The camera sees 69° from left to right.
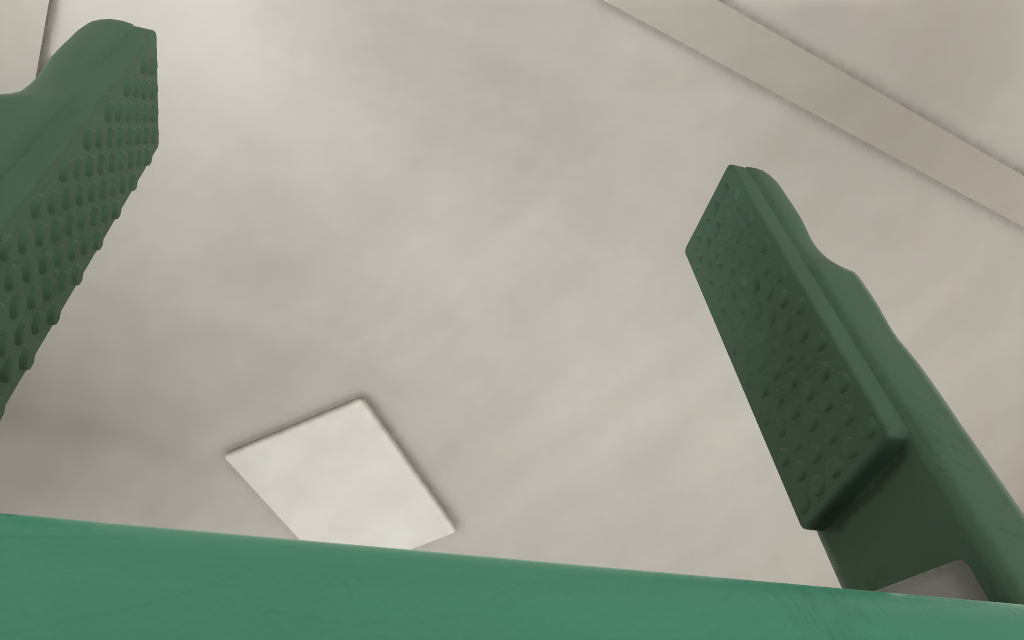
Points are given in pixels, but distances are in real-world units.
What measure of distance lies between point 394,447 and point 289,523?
0.161 ft

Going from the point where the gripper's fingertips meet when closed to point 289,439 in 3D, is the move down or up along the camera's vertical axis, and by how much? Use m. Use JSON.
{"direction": "down", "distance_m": 0.069}

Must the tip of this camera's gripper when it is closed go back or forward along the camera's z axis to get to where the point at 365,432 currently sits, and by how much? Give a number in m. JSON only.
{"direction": "forward", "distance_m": 0.098}

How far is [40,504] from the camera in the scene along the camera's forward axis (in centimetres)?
24.4

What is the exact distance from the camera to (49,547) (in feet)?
0.142

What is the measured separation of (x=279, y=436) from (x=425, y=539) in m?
0.068

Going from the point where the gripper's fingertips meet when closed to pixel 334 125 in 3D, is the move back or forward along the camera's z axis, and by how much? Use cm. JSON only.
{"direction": "forward", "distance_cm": 4.6}

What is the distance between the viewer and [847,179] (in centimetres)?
21.5

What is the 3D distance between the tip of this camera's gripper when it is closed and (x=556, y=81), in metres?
0.059

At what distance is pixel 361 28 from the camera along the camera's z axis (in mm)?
177

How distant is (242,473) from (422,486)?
59mm

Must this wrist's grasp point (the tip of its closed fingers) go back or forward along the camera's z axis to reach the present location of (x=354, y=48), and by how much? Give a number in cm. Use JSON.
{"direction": "forward", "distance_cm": 3.7}

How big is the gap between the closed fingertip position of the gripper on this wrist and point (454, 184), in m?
0.059

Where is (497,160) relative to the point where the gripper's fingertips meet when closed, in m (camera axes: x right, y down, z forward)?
(0.007, -0.011, 0.056)

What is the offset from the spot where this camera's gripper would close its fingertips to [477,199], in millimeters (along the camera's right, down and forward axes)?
(1, -2, 62)

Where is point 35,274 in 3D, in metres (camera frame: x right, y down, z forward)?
(-0.056, -0.005, 0.089)

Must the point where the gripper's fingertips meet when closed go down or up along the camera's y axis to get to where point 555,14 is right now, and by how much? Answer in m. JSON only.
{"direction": "up", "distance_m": 0.042}

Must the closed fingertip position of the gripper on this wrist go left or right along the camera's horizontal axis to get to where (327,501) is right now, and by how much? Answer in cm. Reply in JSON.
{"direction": "left", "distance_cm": 5.2}

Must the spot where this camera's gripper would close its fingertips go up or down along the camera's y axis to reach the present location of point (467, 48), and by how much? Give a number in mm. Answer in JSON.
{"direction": "up", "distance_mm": 35}

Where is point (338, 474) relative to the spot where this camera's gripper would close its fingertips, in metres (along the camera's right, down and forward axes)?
(-0.047, 0.082, 0.106)
